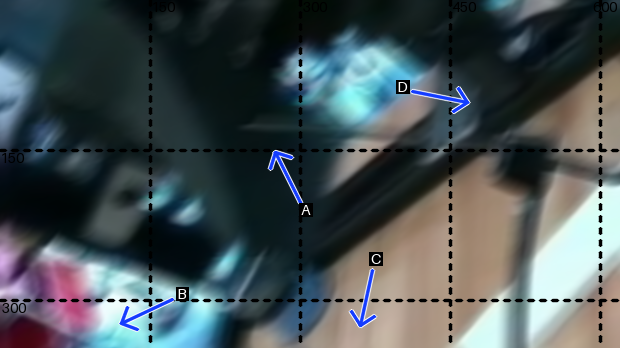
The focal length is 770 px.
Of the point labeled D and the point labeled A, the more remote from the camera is the point labeled D.
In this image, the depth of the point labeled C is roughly 61 centimeters.
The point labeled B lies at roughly 418 centimeters from the camera.
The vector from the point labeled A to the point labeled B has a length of 419 centimeters.
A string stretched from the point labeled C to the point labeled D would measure 20 centimeters.
